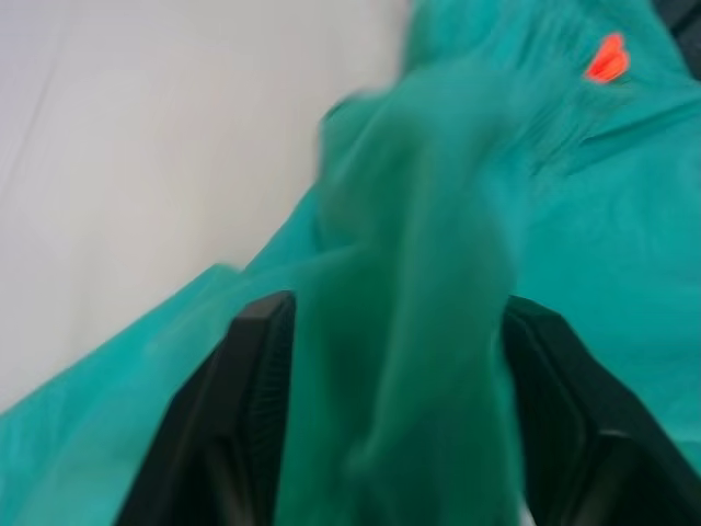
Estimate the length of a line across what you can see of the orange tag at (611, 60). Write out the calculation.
Physical span ~ 1.7 cm
Opposite edges: (597, 52), (627, 69)
Apparent span = sqrt((627 - 597)**2 + (69 - 52)**2) = 34 px
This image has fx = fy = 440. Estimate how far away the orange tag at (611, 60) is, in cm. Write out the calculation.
Depth = focal length * physical span / apparent span = 440 * 1.7 / 34 = 22.0 cm
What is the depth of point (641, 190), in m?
0.196
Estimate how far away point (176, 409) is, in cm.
6.4
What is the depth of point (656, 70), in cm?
22.2
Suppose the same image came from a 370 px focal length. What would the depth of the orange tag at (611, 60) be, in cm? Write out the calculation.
Depth = focal length * physical span / apparent span = 370 * 1.7 / 34 = 18.5 cm
